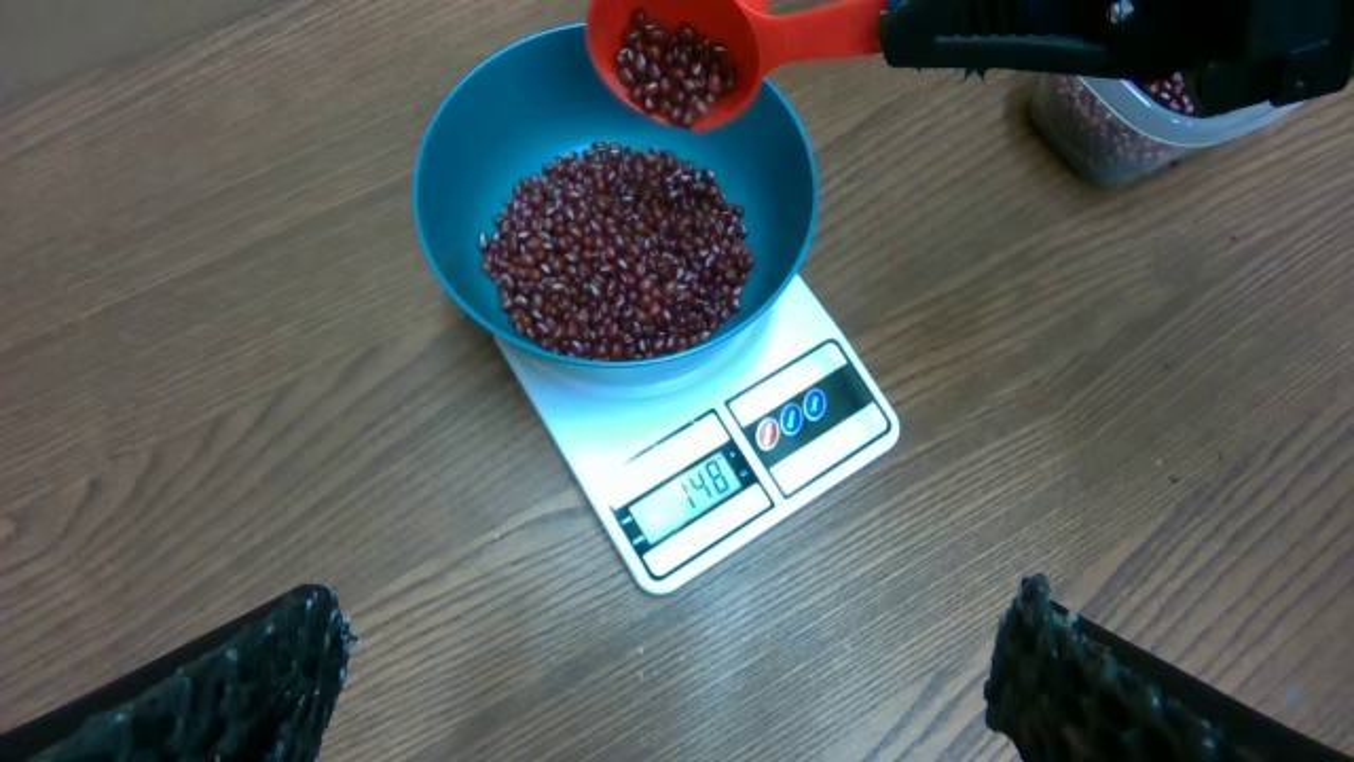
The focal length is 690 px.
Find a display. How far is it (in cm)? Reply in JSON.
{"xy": [707, 483], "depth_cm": 33.0}
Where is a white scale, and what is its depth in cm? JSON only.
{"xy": [711, 441], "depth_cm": 33.4}
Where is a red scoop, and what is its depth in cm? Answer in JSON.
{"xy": [769, 41], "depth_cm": 22.5}
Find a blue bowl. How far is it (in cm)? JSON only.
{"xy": [529, 109], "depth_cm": 33.0}
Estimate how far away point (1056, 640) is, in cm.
8.2
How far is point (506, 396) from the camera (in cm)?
35.8
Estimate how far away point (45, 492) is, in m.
0.332
